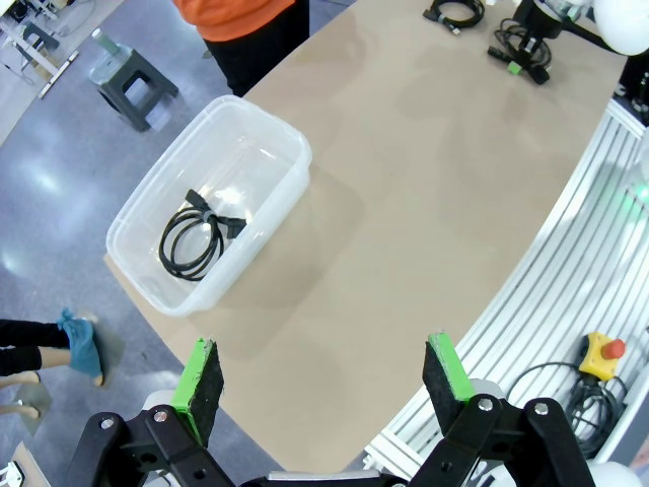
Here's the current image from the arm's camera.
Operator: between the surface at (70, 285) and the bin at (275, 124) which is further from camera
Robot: the surface at (70, 285)
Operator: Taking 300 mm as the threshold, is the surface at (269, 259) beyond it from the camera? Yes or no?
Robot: yes
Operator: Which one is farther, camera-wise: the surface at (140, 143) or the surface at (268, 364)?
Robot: the surface at (140, 143)
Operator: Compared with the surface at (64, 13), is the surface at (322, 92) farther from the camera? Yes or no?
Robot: no
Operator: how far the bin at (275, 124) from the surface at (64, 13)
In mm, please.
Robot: around 4116 mm
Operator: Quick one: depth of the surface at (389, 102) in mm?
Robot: around 637 mm
